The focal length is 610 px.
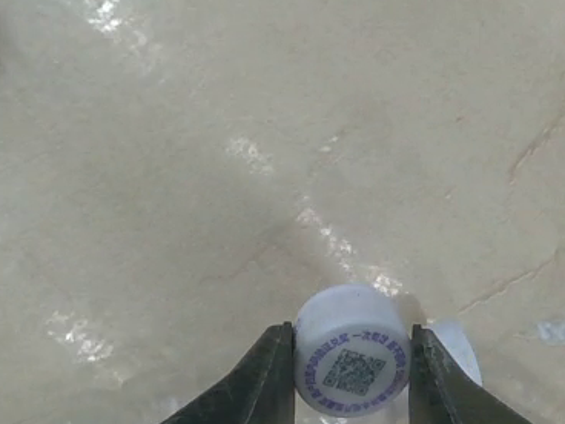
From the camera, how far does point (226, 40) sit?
236 millimetres

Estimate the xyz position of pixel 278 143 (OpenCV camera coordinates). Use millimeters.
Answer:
(-1, -26, 237)

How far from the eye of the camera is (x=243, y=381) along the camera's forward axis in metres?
0.105

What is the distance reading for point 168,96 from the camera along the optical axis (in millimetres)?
235

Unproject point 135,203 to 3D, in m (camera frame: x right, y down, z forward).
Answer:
(-0.054, -0.003, 0.235)

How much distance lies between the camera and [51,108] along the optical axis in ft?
0.767

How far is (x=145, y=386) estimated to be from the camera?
236 millimetres

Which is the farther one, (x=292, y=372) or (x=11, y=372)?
(x=11, y=372)

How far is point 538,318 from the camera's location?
24.1 cm

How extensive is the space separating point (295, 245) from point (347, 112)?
55 millimetres

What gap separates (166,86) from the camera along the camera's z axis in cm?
23.5

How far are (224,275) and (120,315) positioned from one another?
0.137ft

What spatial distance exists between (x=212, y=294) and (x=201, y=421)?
0.493 ft

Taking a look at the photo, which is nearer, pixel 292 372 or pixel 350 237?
pixel 292 372

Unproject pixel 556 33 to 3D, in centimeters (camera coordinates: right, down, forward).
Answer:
(11.1, -7.3, 24.0)

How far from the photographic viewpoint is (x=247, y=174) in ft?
0.775

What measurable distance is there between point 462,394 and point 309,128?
15.7 cm

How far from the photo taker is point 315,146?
237 millimetres

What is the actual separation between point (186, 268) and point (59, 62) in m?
0.087

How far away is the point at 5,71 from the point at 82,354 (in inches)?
4.17

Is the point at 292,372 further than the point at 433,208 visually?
No
